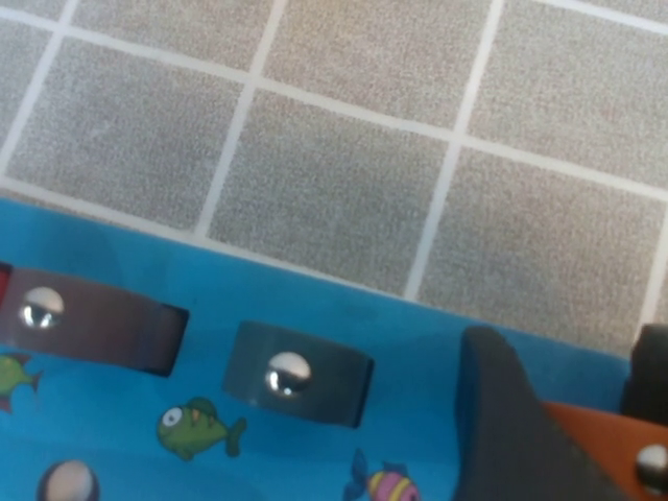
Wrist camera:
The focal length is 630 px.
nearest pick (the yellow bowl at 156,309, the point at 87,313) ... Not in the image
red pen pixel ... Not visible
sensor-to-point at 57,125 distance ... 15 cm
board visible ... Yes
